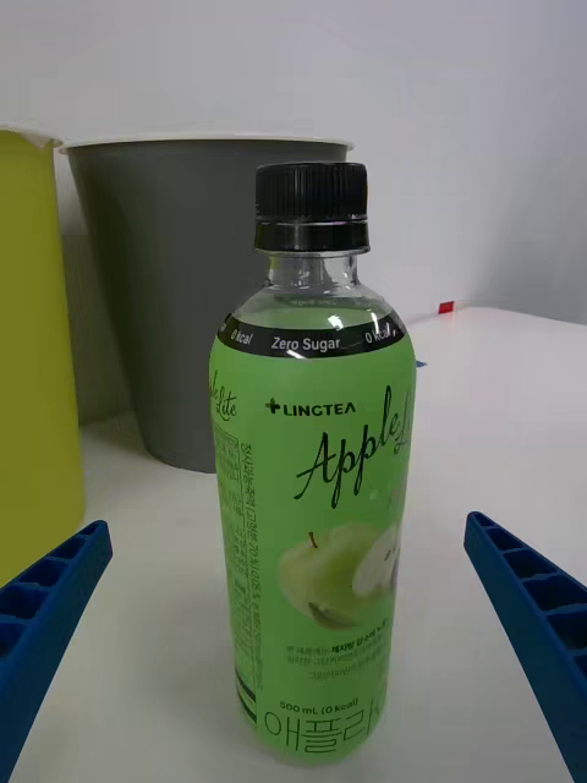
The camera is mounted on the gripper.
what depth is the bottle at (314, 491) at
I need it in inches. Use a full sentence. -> In camera coordinates, the bottle at (314, 491) has a depth of 5.1 in.
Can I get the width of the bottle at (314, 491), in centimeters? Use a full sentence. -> The real-world width of the bottle at (314, 491) is close to 5.9 cm.
